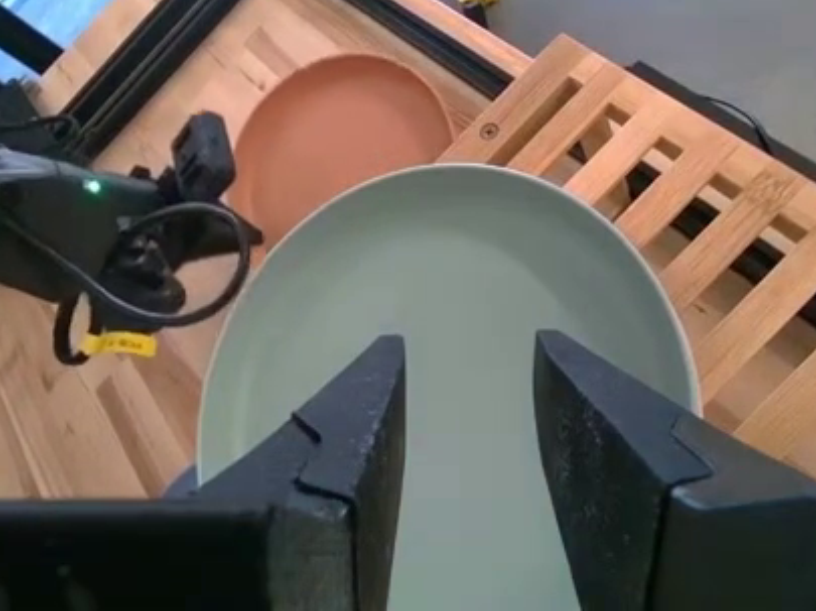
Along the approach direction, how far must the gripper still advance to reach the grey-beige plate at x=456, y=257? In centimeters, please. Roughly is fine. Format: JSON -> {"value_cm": 15}
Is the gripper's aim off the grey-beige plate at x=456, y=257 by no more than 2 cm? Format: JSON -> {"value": false}
